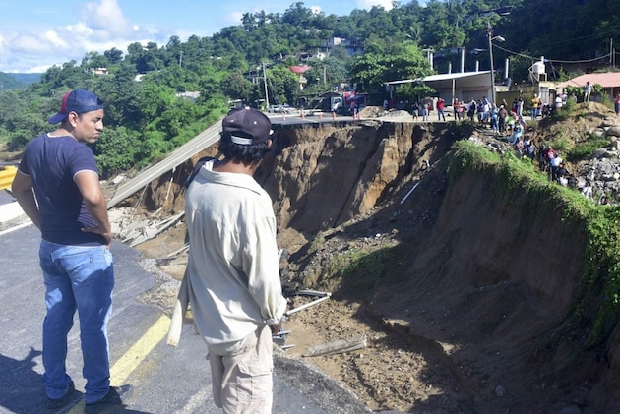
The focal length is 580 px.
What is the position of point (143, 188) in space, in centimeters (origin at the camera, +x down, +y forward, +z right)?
(-80, 2568, -721)

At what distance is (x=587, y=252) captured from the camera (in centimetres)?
724

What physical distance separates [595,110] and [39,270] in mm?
13478

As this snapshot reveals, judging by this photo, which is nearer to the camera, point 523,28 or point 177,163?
point 177,163

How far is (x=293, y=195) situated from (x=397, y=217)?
771cm

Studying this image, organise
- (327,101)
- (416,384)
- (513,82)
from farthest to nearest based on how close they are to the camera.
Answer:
1. (327,101)
2. (513,82)
3. (416,384)

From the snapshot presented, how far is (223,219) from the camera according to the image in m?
2.57

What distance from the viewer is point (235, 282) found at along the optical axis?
2.66 meters

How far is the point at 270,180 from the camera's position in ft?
76.5

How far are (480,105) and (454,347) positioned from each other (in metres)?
12.2

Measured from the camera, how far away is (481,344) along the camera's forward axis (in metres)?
8.52

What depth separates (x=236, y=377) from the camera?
107 inches

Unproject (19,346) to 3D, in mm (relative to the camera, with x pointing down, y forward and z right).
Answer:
(1013, 4309, -2101)

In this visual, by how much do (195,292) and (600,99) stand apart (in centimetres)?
2180

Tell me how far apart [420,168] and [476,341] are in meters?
8.35

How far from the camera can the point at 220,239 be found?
258cm

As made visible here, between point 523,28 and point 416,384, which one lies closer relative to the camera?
point 416,384

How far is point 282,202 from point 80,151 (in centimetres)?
1884

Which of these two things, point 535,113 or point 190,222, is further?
point 535,113

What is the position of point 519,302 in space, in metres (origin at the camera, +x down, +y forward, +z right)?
(1.46, 8.77, 3.21)

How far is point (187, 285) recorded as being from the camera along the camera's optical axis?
281 centimetres

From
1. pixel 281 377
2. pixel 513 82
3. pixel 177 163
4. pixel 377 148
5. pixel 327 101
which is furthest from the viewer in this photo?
pixel 327 101

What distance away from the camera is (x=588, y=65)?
142ft
